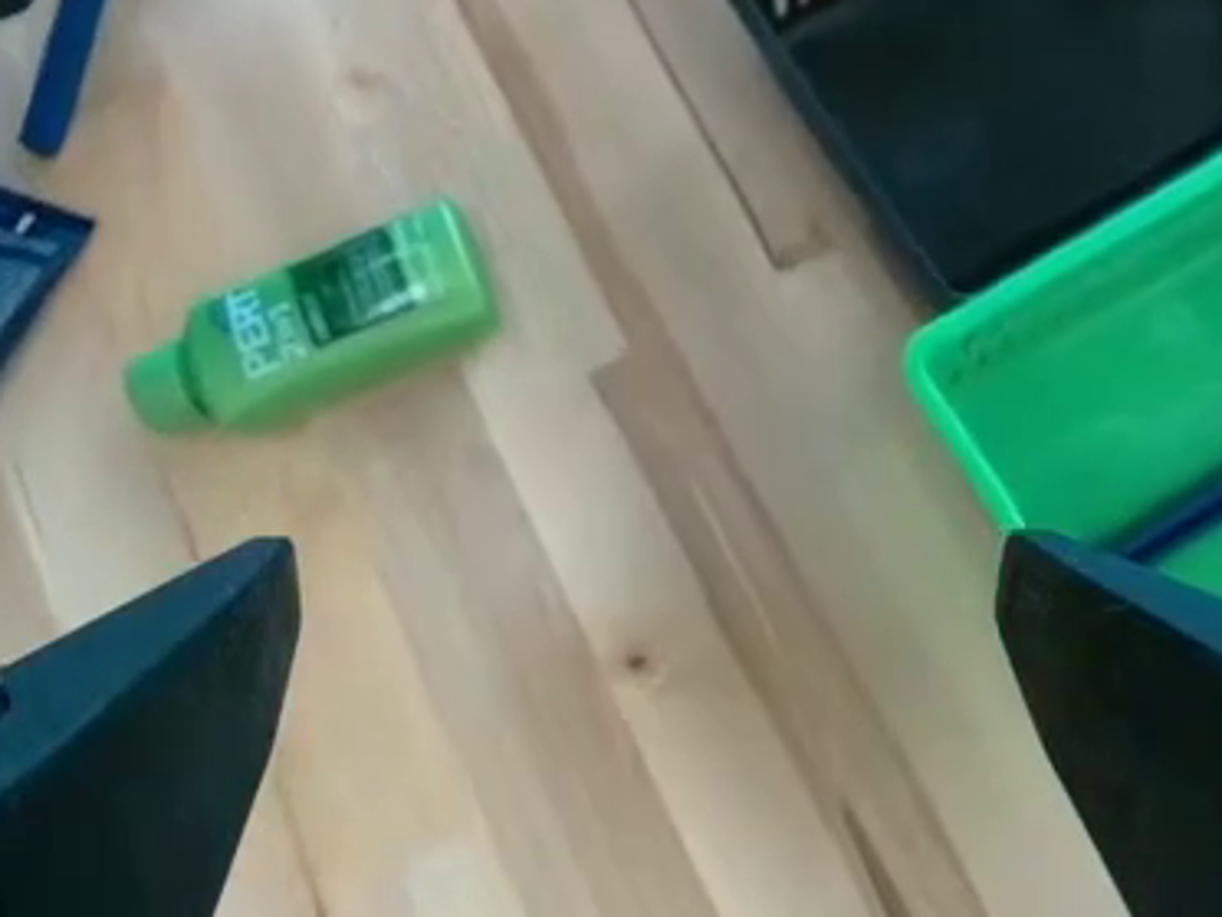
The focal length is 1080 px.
Determine the length of the green bottle. A rough figure will do.
10 centimetres

Could you tell me the width of the green bottle? A rough figure will do.
4 centimetres

The green bottle — depth? A rough figure will do.
27 centimetres

